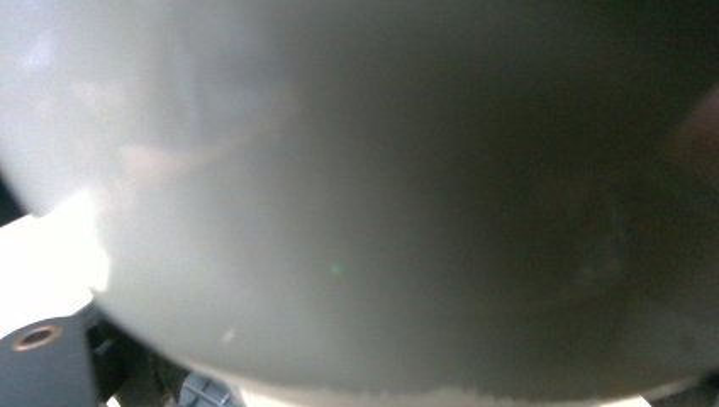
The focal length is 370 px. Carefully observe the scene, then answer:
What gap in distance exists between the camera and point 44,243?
1.223 ft

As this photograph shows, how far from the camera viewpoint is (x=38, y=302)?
303mm

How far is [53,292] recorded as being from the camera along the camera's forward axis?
31.3 centimetres

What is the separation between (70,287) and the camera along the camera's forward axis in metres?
0.317

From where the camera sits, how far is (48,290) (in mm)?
314

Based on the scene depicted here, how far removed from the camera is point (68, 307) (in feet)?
0.975

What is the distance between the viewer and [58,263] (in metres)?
0.344
